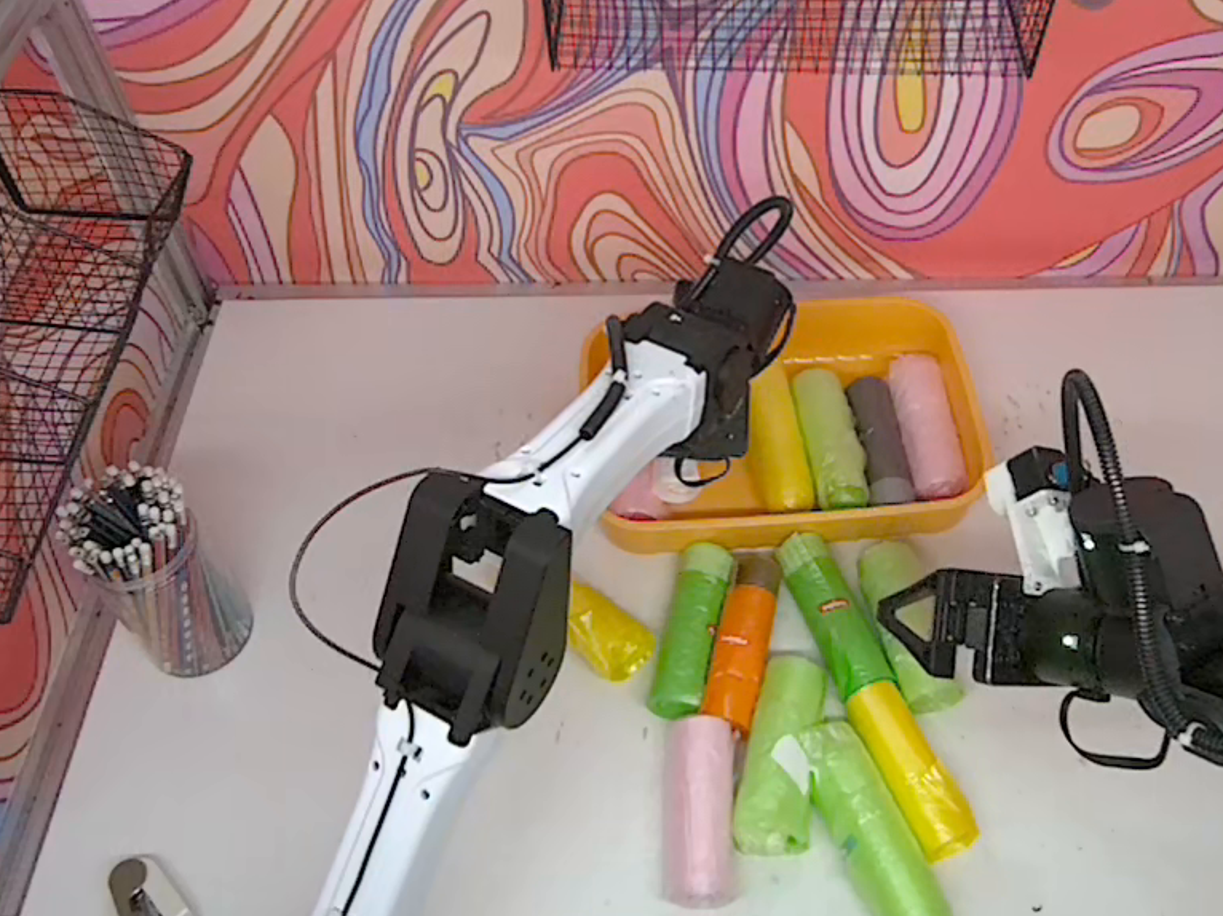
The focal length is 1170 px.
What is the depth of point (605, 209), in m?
1.19
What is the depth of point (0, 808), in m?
0.92
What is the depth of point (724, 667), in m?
0.91
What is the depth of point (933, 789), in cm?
84.8
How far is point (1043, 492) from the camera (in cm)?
71.4
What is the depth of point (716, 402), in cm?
79.3
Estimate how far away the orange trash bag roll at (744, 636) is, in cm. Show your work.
Actual size ~ 14.5 cm
Edges: (725, 722), (764, 551)
Apparent size = sqrt((764 - 725)**2 + (722 - 551)**2) = 175 px
Depth = focal length * actual size / apparent size = 1170 * 14.5 / 175 = 96.9 cm
